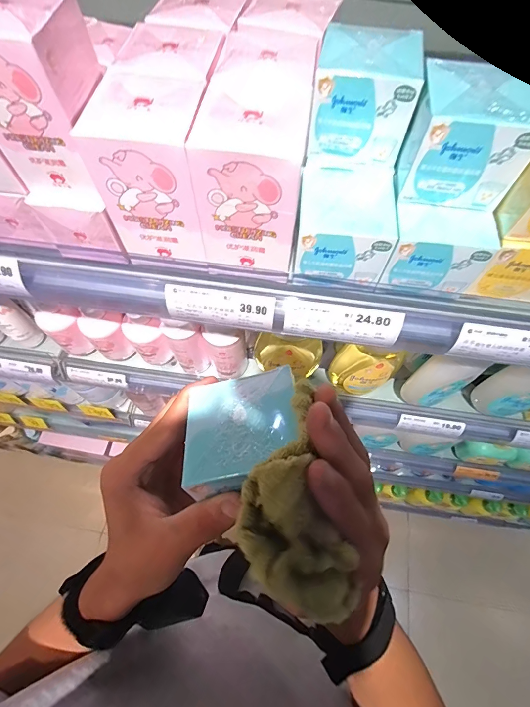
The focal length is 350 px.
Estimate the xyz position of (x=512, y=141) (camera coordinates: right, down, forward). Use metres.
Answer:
(0.137, -0.117, 0.194)

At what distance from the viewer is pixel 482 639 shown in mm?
1559

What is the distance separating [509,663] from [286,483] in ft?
6.898

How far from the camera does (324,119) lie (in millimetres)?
233

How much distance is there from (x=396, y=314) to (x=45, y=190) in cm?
26.3

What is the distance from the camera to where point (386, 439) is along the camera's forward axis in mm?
680

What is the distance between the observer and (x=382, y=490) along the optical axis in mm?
1143

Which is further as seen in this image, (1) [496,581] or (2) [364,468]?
(1) [496,581]

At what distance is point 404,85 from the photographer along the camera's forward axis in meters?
0.209

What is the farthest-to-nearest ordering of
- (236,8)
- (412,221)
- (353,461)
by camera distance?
(236,8) → (412,221) → (353,461)

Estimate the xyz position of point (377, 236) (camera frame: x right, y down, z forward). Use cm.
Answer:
(7.2, -7.5, 22.4)

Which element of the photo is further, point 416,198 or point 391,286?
point 391,286

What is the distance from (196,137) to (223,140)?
0.014 meters

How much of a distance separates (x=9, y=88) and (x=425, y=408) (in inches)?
19.88

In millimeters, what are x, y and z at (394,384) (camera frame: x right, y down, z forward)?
(189, 45, 511)

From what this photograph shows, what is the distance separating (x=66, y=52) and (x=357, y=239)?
0.188m

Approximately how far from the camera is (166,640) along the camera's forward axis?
0.309m

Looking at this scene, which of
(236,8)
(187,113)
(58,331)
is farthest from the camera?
(58,331)

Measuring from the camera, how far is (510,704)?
1.451m

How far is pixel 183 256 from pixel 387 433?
539 mm

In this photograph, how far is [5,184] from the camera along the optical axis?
23.1 cm

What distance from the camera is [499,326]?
27.1cm
